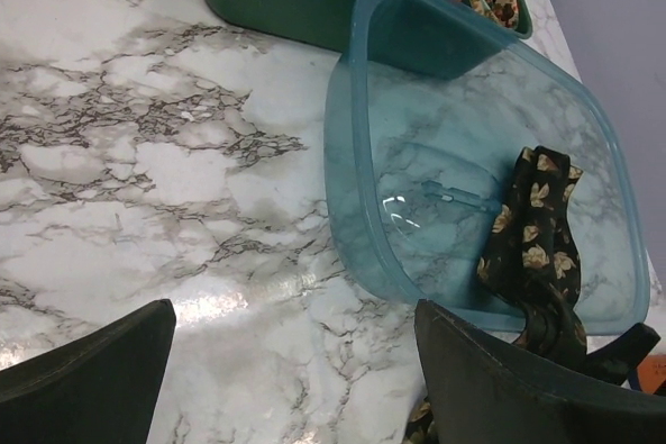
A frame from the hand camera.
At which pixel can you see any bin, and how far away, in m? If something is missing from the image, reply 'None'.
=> (374, 192), 0.246 m
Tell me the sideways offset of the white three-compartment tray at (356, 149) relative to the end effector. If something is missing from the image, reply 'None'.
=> None
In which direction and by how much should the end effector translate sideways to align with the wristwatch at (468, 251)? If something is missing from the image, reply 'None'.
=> None
